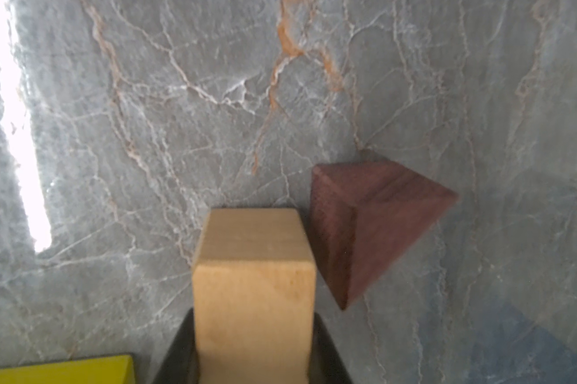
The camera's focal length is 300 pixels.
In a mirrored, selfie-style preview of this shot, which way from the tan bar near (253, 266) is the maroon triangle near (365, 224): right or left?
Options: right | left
left

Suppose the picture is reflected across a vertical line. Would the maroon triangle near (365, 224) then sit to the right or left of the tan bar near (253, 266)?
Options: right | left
left

